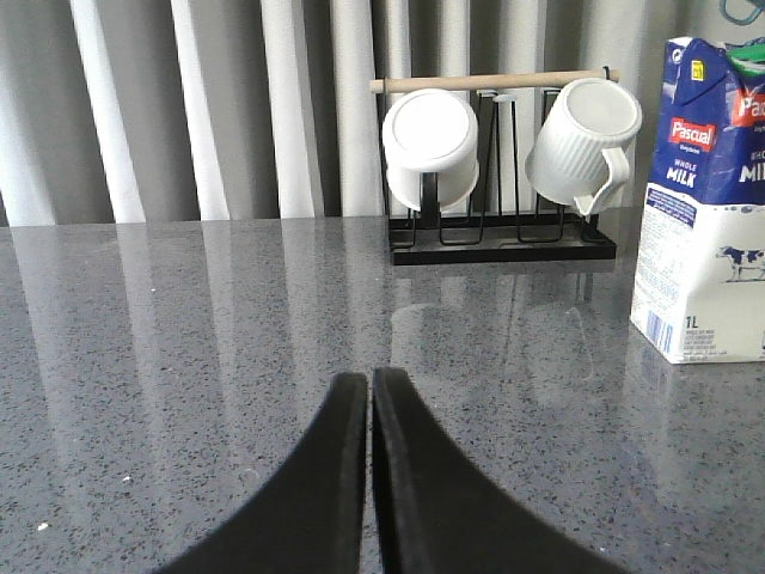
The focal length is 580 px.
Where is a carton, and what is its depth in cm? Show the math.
Location: (699, 275)
Edges: (698, 38), (698, 361)
Apparent size = 361 − 38 = 323 px
Physical size ≈ 20.4 cm
Distance = focal length × physical size ÷ apparent size = 580 × 20.4 ÷ 323 = 36.6 cm
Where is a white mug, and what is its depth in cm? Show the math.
Location: (577, 166)
Edges: (561, 203), (617, 84)
Apparent size = √((617 − 561)² + (203 − 84)²) = 132 px
Physical size ≈ 11.8 cm
Distance = focal length × physical size ÷ apparent size = 580 × 11.8 ÷ 132 = 51.8 cm
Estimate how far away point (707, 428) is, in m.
0.33
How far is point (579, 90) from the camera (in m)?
0.53
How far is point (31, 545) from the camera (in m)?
0.27
